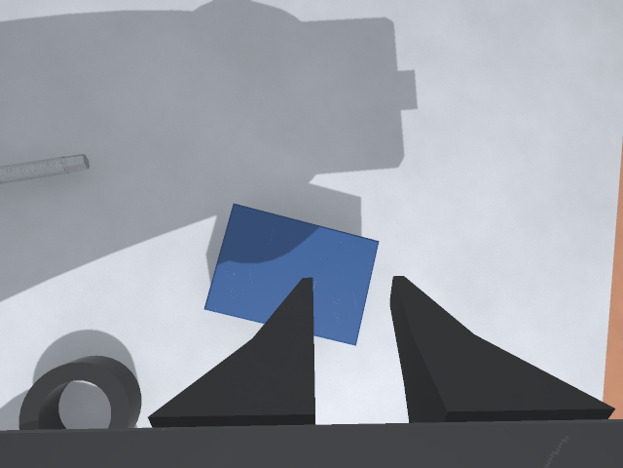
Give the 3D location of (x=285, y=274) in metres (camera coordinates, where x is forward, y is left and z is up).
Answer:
(0.193, 0.012, -0.019)

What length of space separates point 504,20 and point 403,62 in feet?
0.246

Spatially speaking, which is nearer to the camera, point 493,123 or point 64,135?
point 64,135

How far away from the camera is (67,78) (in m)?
0.230

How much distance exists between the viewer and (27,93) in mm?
227

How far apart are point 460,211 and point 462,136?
1.83 inches

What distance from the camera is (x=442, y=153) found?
0.817 feet

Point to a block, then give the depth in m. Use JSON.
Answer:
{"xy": [280, 261], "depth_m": 0.193}

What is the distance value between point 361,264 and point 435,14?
17.3 cm

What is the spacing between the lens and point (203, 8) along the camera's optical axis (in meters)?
0.244

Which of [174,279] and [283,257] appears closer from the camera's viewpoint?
[283,257]

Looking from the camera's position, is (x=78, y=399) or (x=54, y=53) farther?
(x=54, y=53)

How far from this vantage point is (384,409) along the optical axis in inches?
8.92

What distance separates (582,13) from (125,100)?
0.963 feet

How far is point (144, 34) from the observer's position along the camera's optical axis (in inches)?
9.38

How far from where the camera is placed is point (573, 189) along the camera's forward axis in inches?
10.06

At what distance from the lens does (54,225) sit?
0.721 feet

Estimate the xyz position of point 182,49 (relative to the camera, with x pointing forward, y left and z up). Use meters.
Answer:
(0.240, 0.075, 0.107)
